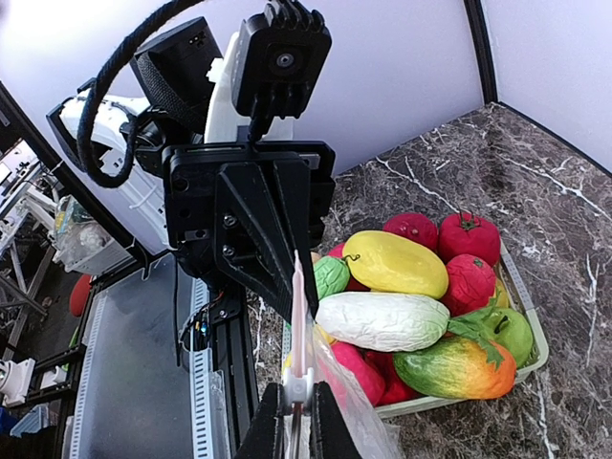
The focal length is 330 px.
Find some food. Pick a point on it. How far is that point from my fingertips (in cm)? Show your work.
Where the fingertips would meet: pixel (298, 396), depth ≈ 9.4 cm
Food: pixel (394, 263), depth ≈ 29.7 cm
Forward = object depth − fingertip depth = 29.7 − 9.4 = 20.3 cm
Right of the fingertips ≈ 9.1 cm
Down from the fingertips ≈ -2.1 cm
Straight-line distance = √(forward² + right² + down²) = √(20.3² + 9.1² + (-2.1)²) = 22.3 cm
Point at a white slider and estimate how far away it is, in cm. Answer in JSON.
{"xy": [297, 382], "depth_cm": 9.1}
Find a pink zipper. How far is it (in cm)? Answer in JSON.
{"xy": [298, 316], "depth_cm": 11.5}
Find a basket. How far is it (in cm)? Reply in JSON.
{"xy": [421, 404], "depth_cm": 27.7}
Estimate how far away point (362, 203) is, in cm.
63.2
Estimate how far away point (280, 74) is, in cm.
12.7
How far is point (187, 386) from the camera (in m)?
0.500
